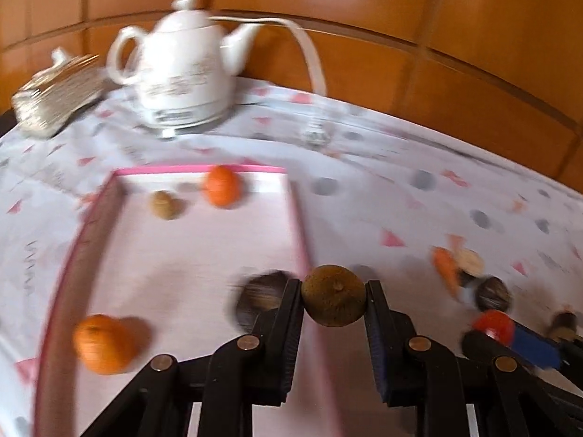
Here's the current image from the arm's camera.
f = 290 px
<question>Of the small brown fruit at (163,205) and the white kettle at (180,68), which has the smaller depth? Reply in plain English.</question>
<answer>The small brown fruit is closer.</answer>
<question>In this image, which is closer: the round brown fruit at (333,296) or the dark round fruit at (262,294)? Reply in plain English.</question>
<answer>Pretty sure it's the round brown fruit.</answer>
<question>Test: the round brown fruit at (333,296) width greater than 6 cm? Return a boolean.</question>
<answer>false</answer>
